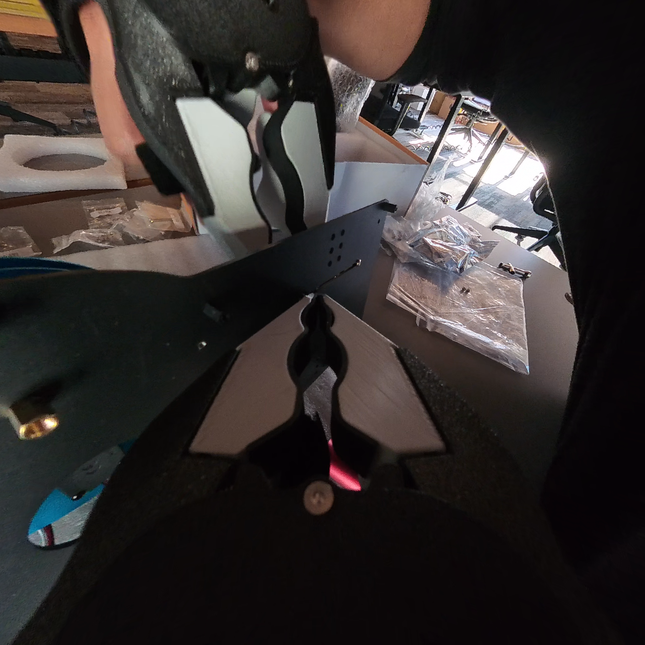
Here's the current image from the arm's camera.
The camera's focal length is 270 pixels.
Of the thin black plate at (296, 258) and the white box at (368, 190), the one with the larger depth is the white box.
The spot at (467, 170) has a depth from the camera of 3142mm.
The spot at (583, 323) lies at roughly 185mm from the camera.
